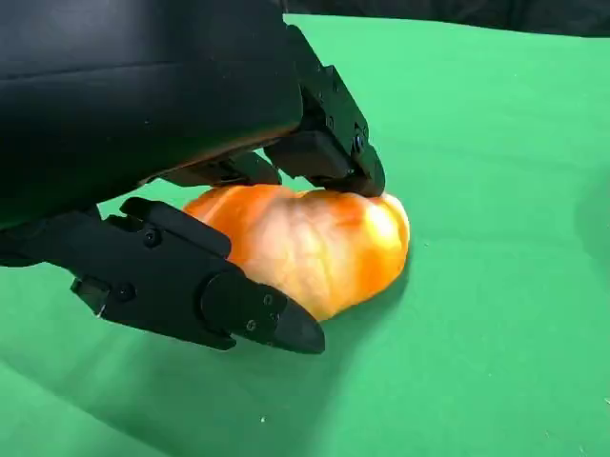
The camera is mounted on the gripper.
Question: What is the distance between the camera and the bread at column 314, row 244?
Answer: 5.5 inches.

Question: I'd like to know the distance between the spot at column 307, row 399 and the spot at column 126, row 423.
Answer: 2.7 inches.

